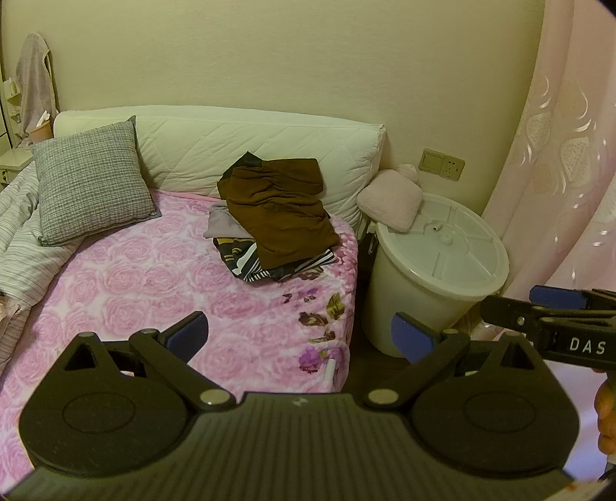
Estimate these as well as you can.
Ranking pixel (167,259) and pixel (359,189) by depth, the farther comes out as pixel (359,189).
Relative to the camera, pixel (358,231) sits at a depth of ninety-eight centimetres.
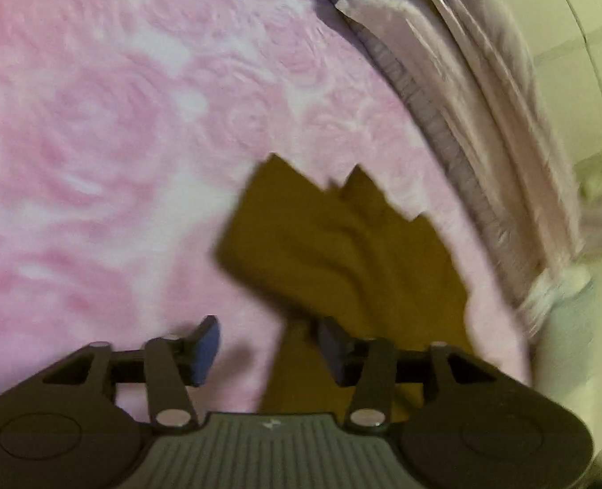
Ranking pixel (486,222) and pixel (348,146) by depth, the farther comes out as pixel (486,222).
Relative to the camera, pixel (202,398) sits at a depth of fourteen centimetres.
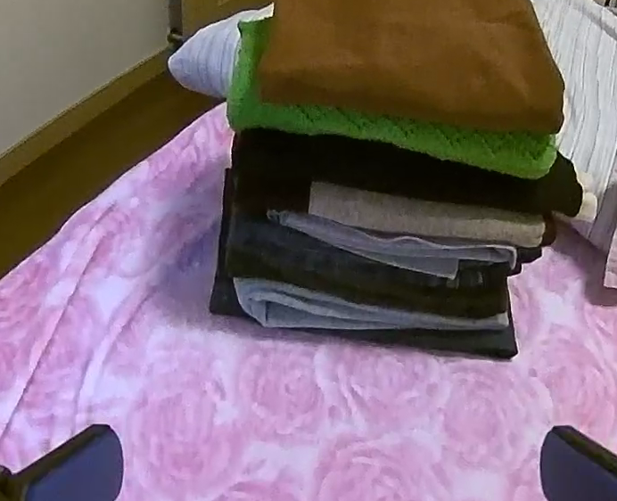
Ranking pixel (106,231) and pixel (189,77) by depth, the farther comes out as pixel (189,77).
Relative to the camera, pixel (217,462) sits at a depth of fifty-seven centimetres.
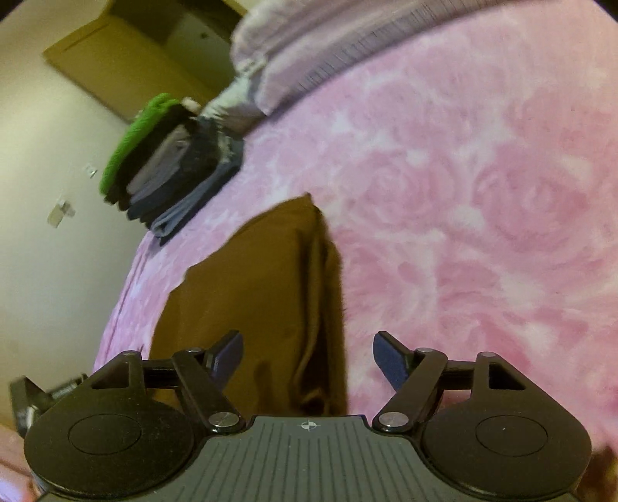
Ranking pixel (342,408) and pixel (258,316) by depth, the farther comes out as pixel (258,316).
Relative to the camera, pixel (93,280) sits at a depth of one hundred twenty-nine centimetres.
